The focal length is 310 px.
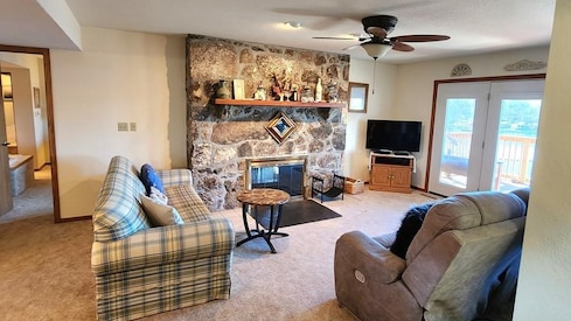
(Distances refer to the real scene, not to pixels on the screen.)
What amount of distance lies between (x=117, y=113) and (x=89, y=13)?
1226 mm

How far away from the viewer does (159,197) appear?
9.90ft

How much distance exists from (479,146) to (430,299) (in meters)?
3.78

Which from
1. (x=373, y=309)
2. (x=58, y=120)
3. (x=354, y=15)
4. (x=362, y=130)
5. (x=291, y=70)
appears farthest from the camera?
(x=362, y=130)

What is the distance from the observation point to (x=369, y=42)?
2.81 metres

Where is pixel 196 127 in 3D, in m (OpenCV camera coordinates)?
(-1.14, -0.43, 4.09)

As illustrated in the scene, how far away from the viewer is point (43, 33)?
2.71m

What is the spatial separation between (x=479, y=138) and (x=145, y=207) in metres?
4.62

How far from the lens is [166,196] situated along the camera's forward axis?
11.3ft

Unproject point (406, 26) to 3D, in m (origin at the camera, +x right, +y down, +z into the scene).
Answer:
(1.24, -1.37, 3.09)

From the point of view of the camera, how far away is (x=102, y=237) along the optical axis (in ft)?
6.51

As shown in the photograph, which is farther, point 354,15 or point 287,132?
point 287,132

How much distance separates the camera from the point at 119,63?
3.79 m

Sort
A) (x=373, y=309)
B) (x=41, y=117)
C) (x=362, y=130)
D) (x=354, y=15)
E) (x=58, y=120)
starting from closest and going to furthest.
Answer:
(x=373, y=309) → (x=354, y=15) → (x=58, y=120) → (x=362, y=130) → (x=41, y=117)

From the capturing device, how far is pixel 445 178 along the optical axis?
17.2ft

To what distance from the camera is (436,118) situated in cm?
525

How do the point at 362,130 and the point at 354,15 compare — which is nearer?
the point at 354,15

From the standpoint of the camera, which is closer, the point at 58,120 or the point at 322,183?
the point at 58,120

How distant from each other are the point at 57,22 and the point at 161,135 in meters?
1.91

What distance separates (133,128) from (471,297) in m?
3.88

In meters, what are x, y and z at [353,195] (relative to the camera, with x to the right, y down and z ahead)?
(1.14, 0.57, 5.22)

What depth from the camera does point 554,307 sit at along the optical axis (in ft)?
4.75

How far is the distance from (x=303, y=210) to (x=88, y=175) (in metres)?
2.75
